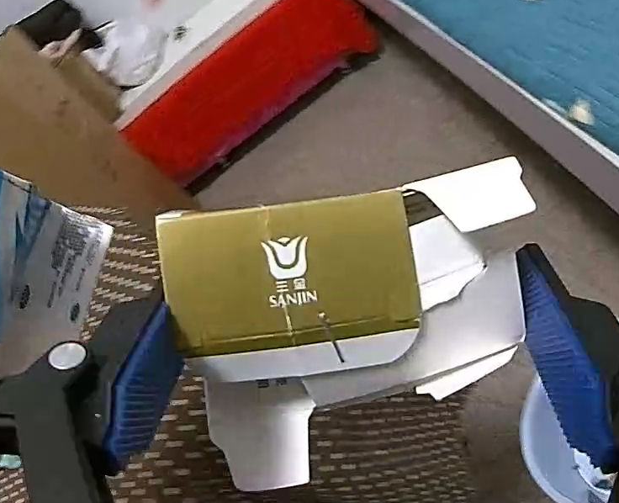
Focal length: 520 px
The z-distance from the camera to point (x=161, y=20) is 1.618 m.
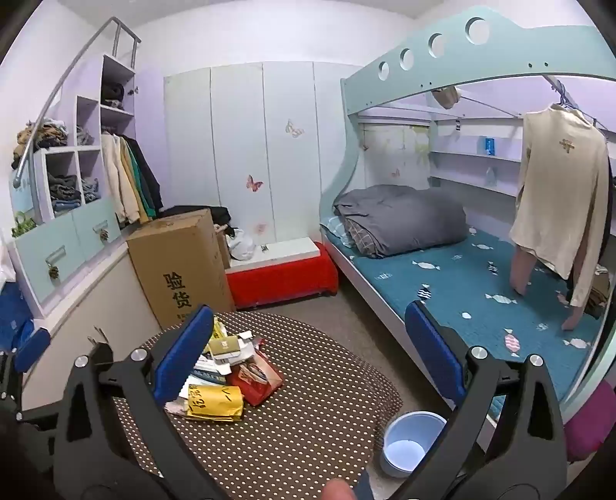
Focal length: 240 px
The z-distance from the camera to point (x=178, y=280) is 1.097 m.
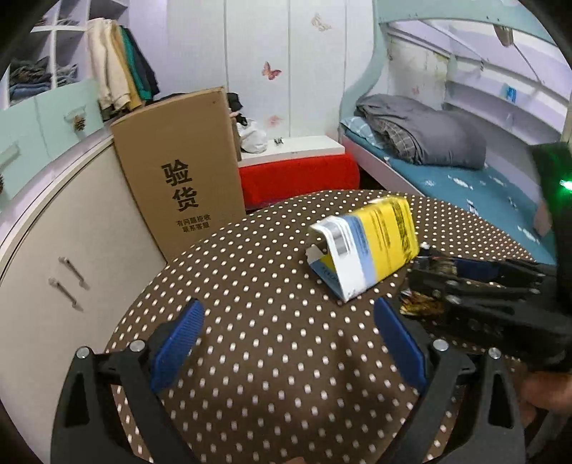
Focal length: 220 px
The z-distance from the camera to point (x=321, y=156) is 1.277 m.
